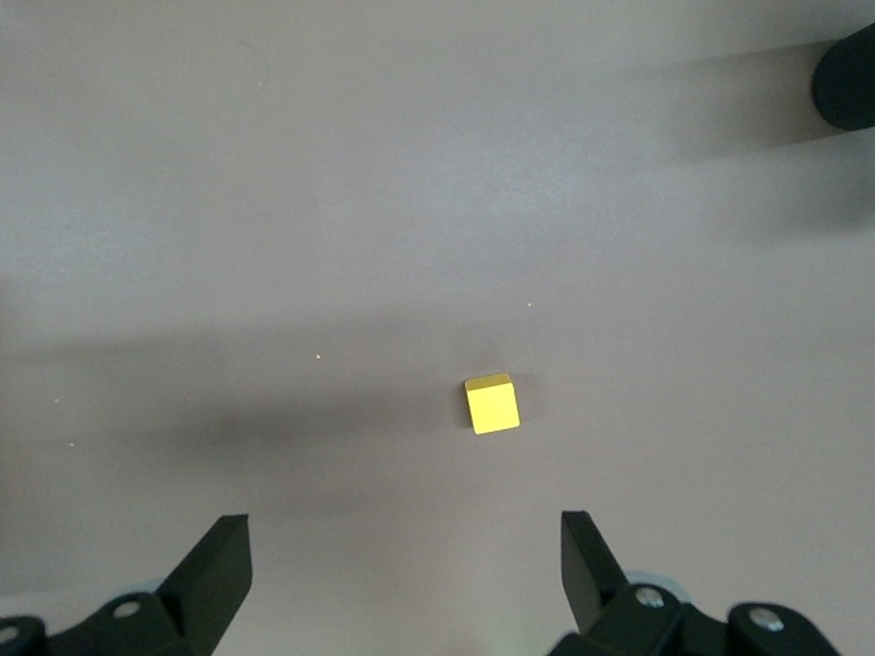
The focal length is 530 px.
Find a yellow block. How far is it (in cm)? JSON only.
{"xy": [494, 402], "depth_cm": 56.5}
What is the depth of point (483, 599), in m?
0.661
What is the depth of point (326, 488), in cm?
63.7
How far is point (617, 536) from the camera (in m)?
0.645
